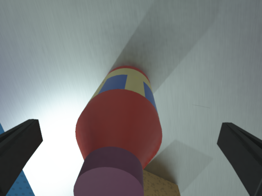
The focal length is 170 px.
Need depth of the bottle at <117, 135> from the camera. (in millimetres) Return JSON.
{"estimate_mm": 87}

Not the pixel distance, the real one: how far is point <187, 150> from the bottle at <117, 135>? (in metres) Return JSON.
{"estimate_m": 0.176}

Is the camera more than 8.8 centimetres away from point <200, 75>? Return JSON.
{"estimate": true}

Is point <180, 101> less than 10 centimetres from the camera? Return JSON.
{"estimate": false}

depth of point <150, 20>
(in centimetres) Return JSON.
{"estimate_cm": 17.7}

